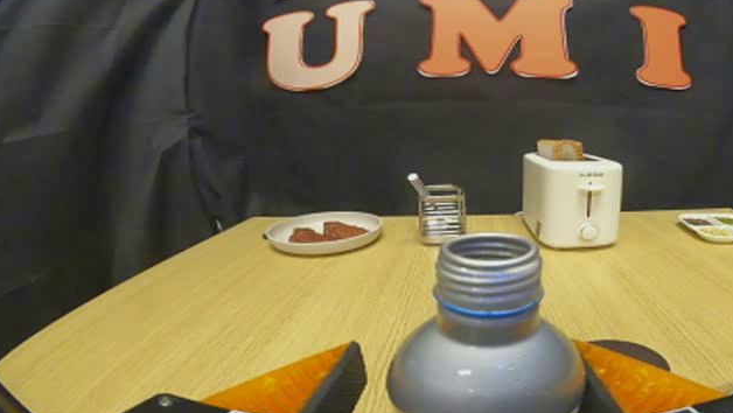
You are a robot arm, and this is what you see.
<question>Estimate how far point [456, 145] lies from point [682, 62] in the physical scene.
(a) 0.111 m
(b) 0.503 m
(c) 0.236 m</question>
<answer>b</answer>
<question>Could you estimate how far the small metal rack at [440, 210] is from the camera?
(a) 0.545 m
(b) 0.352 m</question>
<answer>a</answer>
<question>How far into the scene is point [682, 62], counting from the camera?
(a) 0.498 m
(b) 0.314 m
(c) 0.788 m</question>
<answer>a</answer>
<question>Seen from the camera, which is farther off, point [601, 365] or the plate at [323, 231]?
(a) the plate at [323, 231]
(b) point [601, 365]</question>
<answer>a</answer>
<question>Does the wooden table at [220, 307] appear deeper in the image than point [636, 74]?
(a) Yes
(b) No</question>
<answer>b</answer>
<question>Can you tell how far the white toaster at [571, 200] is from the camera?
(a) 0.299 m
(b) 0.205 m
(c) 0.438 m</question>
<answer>c</answer>
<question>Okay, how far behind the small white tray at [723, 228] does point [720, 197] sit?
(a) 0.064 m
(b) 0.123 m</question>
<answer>b</answer>
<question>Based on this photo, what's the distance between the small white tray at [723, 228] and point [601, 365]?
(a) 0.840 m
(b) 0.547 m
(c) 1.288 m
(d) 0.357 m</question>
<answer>b</answer>
